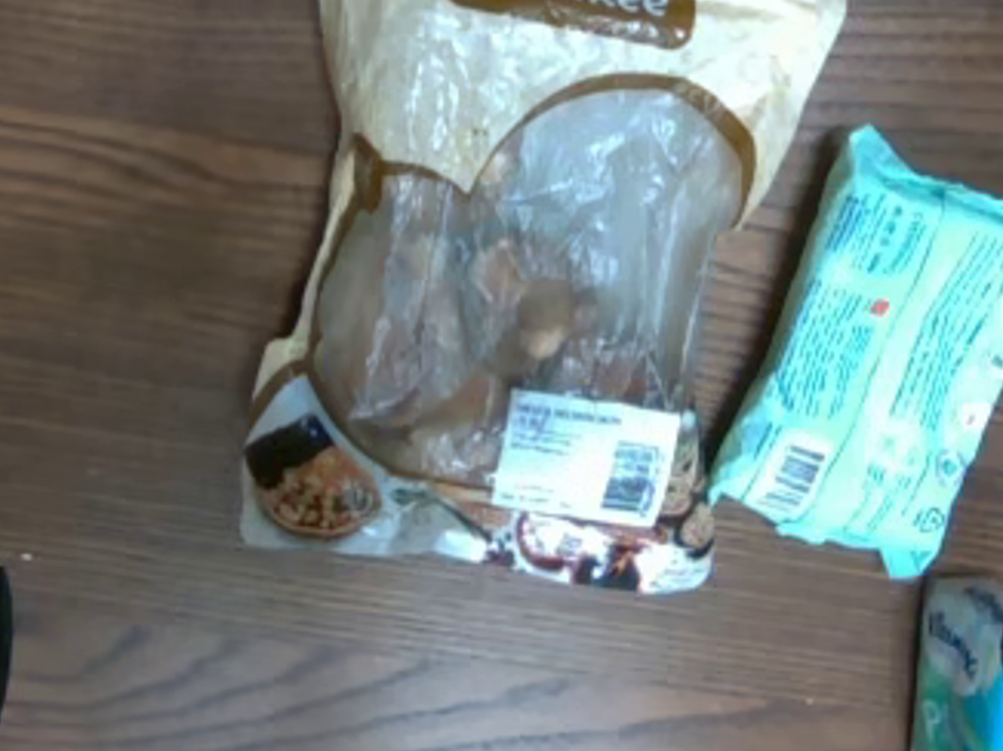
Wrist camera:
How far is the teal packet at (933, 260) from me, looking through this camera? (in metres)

0.292 m

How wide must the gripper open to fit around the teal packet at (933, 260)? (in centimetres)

7.1 cm

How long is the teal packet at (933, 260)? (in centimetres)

11.8 cm

